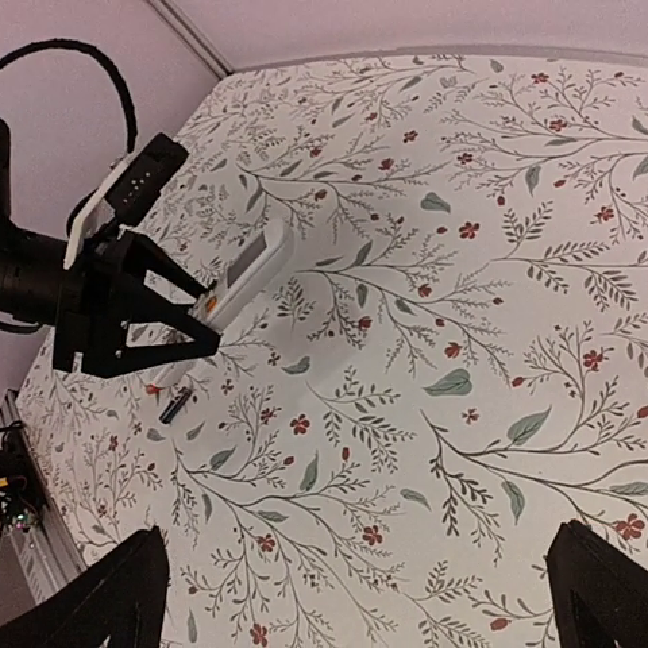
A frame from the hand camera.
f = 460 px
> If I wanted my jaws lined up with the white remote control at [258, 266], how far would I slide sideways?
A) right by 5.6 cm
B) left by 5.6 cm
B
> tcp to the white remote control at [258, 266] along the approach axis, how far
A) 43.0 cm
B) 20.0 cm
B
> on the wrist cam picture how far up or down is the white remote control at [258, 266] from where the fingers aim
Up by 0.3 cm.
